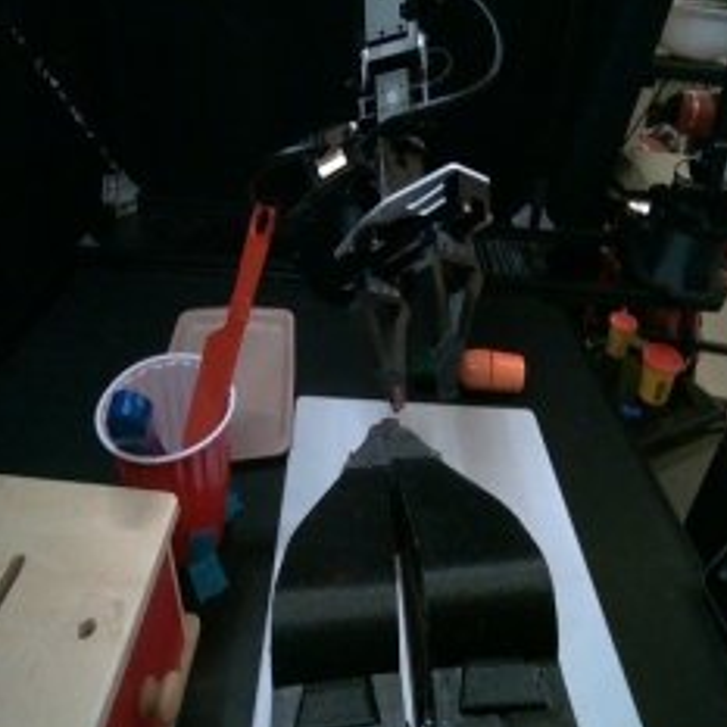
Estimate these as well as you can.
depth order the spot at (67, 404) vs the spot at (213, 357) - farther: spot at (67, 404)
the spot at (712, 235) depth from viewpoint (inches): 26.0
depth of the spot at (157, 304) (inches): 24.7
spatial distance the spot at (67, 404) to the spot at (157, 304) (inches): 6.2
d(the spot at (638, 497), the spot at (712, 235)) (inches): 14.8
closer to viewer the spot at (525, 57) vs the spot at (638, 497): spot at (638, 497)
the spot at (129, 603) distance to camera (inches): 9.9
